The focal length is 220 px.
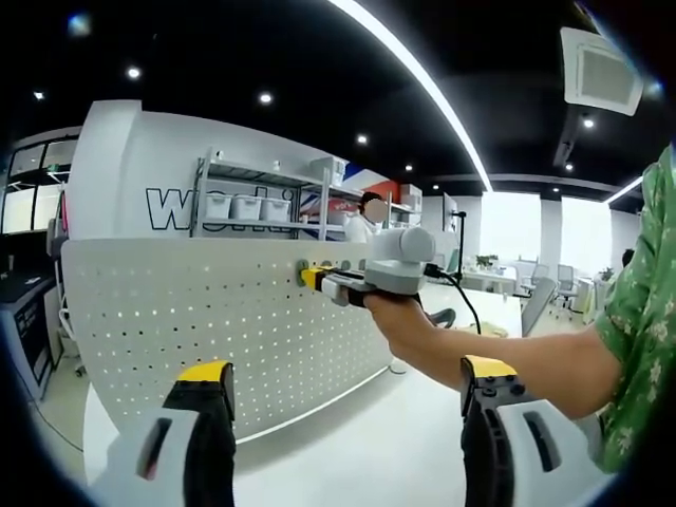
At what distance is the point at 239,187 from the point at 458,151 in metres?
3.85

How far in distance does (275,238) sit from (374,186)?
2.56m

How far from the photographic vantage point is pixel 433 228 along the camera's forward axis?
5.86 meters

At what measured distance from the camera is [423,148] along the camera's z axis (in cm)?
366.3

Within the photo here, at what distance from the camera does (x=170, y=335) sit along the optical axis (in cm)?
21.0

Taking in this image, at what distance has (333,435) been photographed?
340 mm

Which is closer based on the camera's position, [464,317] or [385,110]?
[464,317]

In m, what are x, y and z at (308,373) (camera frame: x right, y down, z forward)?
(-0.067, 0.223, 0.390)

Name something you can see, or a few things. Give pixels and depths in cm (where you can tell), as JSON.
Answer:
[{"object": "white perforated mounting plate", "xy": [190, 317], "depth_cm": 23.2}, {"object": "green patterned sleeve", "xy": [631, 325]}, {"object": "person", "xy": [365, 217]}]

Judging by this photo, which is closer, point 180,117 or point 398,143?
point 180,117

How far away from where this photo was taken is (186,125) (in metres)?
1.79

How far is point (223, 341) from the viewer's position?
26.8cm

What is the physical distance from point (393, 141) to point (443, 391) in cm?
394.2

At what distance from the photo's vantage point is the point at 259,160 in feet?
8.65

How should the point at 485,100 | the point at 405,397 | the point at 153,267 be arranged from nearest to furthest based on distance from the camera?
1. the point at 153,267
2. the point at 405,397
3. the point at 485,100

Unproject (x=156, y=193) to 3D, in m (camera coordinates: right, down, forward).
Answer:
(-2.034, -0.707, 1.721)

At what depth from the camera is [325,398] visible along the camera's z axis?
0.43m

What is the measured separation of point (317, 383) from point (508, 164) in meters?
5.06
